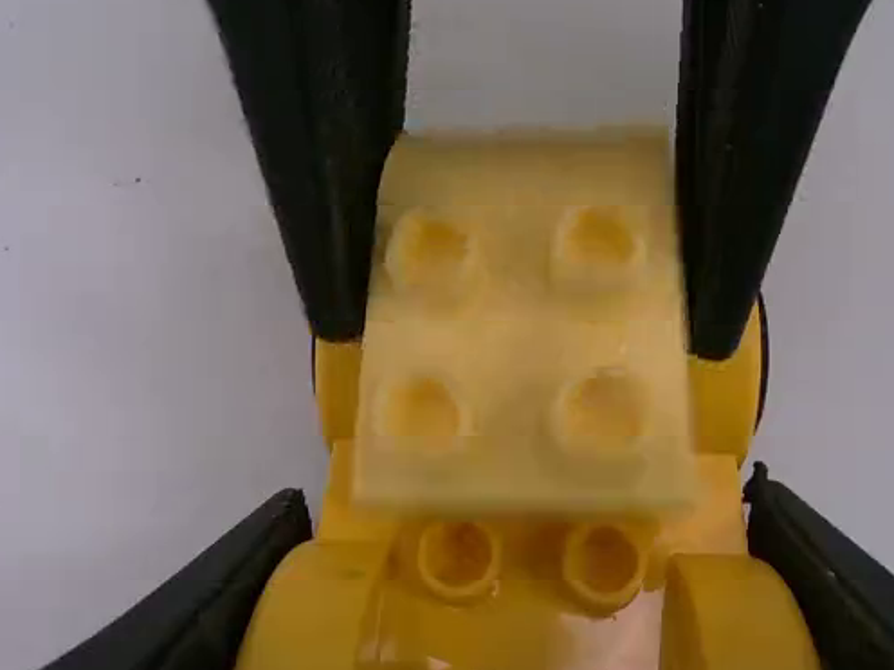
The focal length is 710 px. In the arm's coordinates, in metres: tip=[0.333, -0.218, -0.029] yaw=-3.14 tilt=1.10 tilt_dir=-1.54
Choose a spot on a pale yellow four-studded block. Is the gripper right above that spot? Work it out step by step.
Pale yellow four-studded block: pixel (527, 245)
Going straight down, the gripper lands at: (529, 524)
Offset right in the image ≈ 0.002 m
Offset up in the image ≈ 0.021 m
Image right, in the arm's axes = (cos(yaw), sin(yaw)) = (cos(-3.14), sin(-3.14)) = (-1.000, -0.002)
Image up, in the arm's axes = (-sin(yaw), cos(yaw)) = (0.002, -1.000)
Move = offset right × image right + offset up × image up = 0.002 × (-1.000, -0.002) + 0.021 × (0.002, -1.000) = (-0.002, -0.021) m
Goal = tip + move = (0.333, -0.218) + (-0.002, -0.021) = (0.331, -0.239) m
Length of the move = √((-0.002)² + (-0.021)²) = 0.021 m
Lined up (within 0.02 m)? 0.021 ≥ 0.02, so no
